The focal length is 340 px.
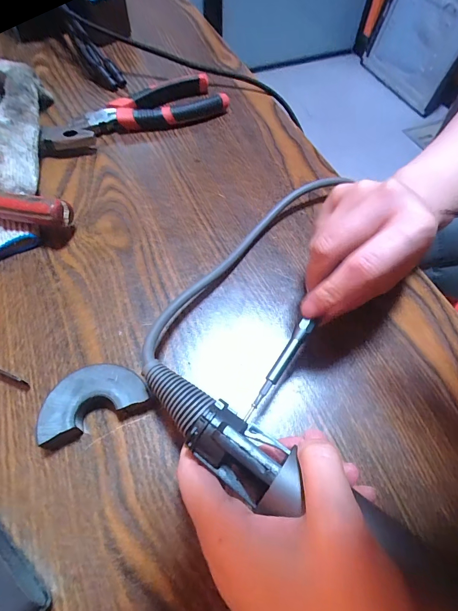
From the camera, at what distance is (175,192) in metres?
0.301

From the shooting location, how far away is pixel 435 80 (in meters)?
1.400

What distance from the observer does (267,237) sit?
27.9cm

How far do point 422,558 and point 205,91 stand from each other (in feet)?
1.422

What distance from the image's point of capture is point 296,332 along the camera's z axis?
19.1 centimetres

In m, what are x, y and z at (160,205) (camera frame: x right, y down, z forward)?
(-0.059, -0.086, 0.294)

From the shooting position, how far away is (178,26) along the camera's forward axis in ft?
1.487

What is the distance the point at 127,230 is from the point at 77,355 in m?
0.109

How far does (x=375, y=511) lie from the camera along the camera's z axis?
151 millimetres

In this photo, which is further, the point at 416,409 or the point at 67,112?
the point at 67,112

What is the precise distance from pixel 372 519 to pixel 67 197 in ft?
1.017

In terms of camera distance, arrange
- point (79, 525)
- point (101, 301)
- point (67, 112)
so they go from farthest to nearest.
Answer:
point (67, 112) > point (101, 301) > point (79, 525)

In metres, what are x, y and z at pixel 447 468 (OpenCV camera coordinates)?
(0.126, 0.094, 0.196)

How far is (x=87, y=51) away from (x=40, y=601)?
0.491 m

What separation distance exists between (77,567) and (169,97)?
1.271 ft

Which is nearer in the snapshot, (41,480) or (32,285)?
(41,480)

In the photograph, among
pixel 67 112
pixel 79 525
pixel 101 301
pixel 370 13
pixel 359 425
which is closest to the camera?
pixel 79 525

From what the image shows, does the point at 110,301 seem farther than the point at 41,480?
Yes

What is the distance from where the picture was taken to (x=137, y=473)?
18.9 centimetres

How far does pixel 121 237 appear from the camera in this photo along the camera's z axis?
0.893ft

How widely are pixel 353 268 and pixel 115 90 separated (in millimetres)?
354

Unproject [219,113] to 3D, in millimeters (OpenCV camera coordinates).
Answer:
(-10, -199, 353)

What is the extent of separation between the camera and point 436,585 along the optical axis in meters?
0.140
